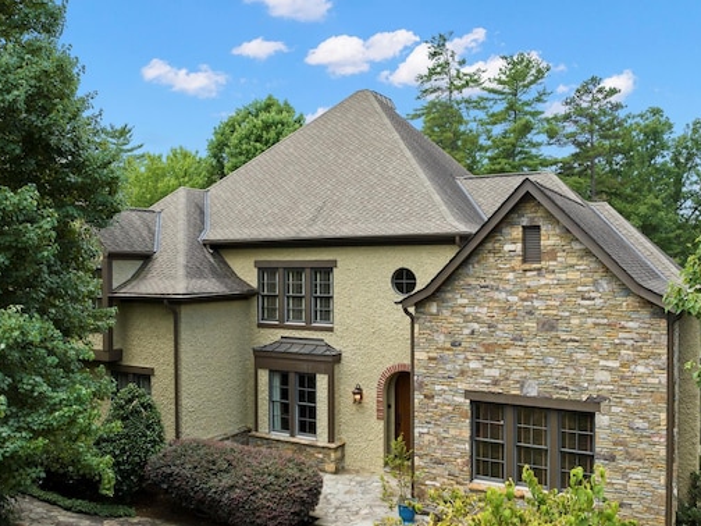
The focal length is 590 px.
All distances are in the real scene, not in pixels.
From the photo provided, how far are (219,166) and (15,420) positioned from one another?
1254 inches

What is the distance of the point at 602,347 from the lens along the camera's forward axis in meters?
10.2

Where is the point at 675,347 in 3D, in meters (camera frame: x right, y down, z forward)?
(5.81, 1.50, 10.22)

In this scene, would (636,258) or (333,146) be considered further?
(333,146)

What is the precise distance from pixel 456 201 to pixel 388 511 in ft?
26.1

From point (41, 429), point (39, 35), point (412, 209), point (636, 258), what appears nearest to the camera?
point (41, 429)

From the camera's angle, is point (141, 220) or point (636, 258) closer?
point (636, 258)

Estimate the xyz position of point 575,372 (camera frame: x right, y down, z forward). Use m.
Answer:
(4.07, 1.98, 10.45)

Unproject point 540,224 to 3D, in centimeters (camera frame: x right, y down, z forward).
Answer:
(349, -70, 1074)

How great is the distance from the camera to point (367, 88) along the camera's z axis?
18.9m

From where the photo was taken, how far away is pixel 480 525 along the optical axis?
473 centimetres

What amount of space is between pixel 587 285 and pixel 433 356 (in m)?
3.31

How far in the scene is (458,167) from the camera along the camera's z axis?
1916 cm

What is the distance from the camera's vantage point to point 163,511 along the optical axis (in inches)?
498

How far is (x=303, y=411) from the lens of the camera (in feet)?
51.7

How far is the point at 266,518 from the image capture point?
1042 cm

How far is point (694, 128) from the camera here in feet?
102

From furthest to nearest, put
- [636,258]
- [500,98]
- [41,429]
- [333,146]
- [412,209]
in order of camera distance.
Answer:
[500,98] > [333,146] > [412,209] > [636,258] > [41,429]

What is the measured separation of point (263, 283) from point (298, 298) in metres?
1.19

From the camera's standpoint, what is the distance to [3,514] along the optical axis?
34.7 feet

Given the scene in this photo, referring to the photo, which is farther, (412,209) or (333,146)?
(333,146)

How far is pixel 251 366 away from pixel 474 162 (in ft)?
68.9

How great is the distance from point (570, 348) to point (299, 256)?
25.9 feet
